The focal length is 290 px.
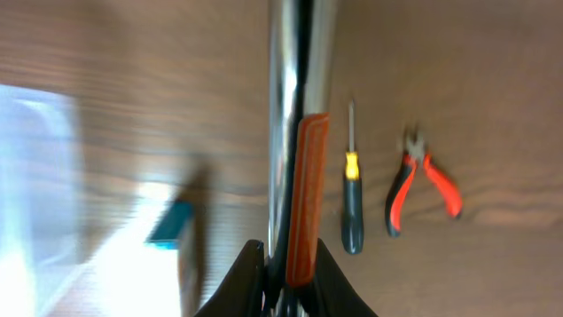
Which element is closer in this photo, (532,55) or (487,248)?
(532,55)

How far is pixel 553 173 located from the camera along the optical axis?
312 mm

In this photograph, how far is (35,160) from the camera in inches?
9.66

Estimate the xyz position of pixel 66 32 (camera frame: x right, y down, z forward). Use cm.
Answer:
(-17.6, -10.3, 23.0)

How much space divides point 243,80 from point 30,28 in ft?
0.57

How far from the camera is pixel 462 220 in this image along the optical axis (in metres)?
0.31

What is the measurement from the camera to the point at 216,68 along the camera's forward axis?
0.25m

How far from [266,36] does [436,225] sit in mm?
258

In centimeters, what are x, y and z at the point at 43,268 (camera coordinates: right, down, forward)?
(-22.3, 10.3, 26.4)

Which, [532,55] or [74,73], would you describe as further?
[532,55]

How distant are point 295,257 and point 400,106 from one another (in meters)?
0.25

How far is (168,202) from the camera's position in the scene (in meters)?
0.27

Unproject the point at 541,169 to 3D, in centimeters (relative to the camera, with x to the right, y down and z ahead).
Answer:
(27.9, 1.1, 30.9)

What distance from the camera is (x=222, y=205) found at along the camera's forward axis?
0.900ft

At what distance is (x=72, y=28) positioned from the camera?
23.0 cm

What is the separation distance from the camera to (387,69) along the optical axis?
0.27m

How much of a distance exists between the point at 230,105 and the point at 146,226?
5.47 inches

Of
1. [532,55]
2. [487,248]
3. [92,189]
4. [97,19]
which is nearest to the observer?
[97,19]

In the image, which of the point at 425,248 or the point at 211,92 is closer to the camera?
the point at 211,92

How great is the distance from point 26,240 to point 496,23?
1.582 ft

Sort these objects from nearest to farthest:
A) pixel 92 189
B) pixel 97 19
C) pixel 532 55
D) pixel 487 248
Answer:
1. pixel 97 19
2. pixel 92 189
3. pixel 532 55
4. pixel 487 248

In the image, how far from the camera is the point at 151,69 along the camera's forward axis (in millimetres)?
243

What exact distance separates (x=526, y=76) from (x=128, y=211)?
1.340ft
